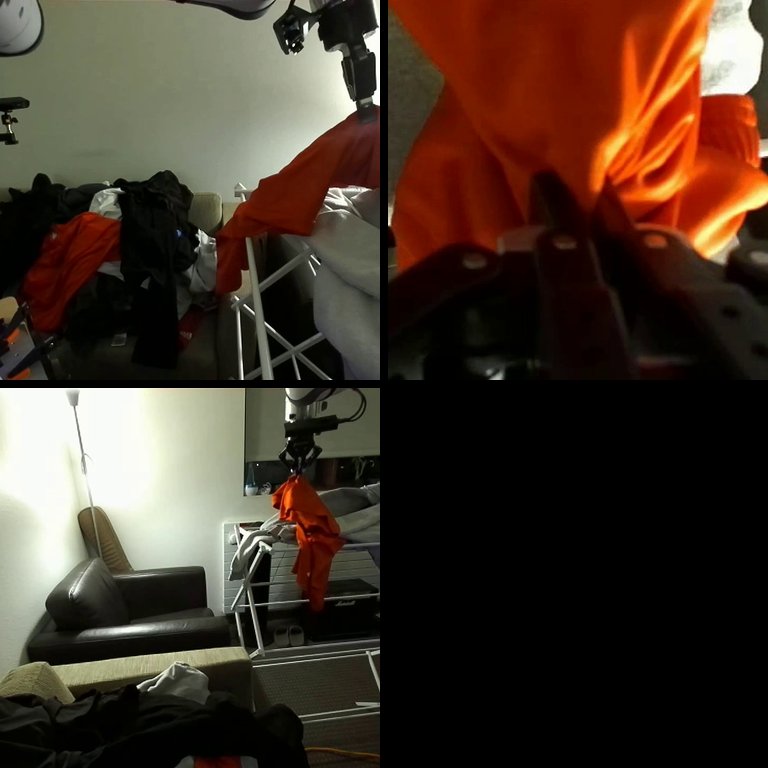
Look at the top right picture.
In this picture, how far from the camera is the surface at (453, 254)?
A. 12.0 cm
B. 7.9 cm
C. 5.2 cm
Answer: A.
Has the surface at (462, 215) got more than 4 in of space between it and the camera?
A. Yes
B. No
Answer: A.
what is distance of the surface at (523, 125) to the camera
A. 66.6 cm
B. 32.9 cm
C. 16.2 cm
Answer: C.
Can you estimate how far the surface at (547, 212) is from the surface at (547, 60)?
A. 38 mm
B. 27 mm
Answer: A.
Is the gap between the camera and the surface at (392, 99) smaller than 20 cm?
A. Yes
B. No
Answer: B.
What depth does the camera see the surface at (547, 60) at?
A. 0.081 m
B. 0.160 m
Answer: B.
